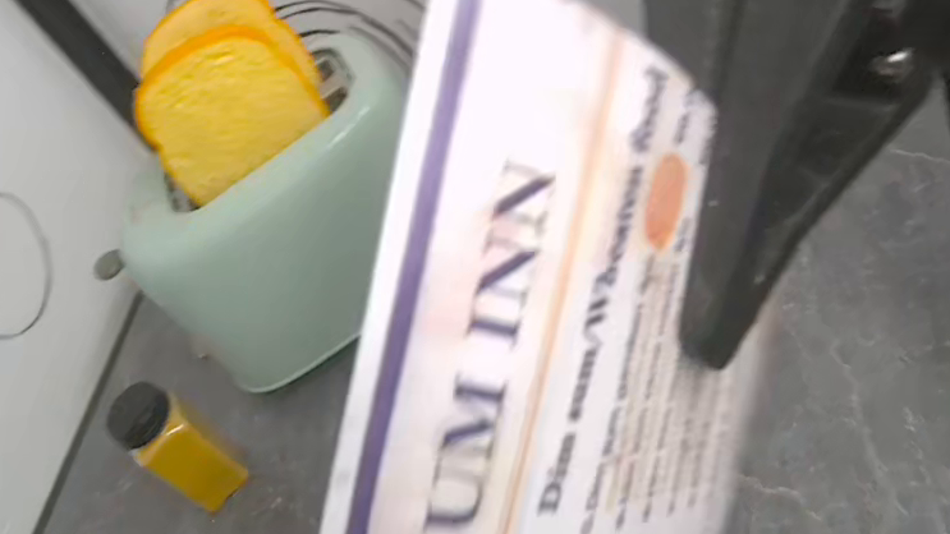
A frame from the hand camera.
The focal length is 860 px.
Prompt: Looking at the picture, what's the actual width of the bread slice near (225, 99)? Round it. Spell it out.
Response: Ten centimetres

Prompt: How far from the camera would you say the menu is? Round it. Spell it out.
Response: Twelve centimetres

